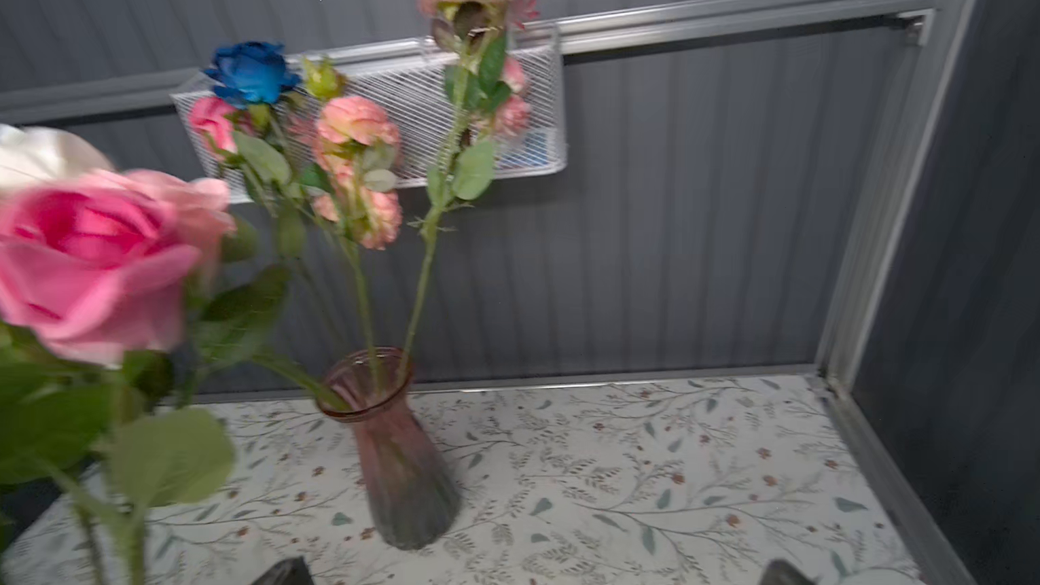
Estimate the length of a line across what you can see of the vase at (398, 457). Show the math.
Real size ≈ 22.2 cm
Edge pixels: (350, 355), (436, 538)
Size in the image = √((436 - 350)² + (538 - 355)²) = 202 px
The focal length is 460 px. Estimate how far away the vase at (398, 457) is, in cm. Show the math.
Distance = focal length · real size / size in the image = 460 · 22.2 / 202 = 50.6 cm
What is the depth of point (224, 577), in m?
0.542
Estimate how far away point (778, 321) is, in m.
0.689
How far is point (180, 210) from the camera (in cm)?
18.8
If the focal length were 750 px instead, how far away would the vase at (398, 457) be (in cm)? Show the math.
Distance = focal length · real size / size in the image = 750 · 22.2 / 202 = 82.4 cm
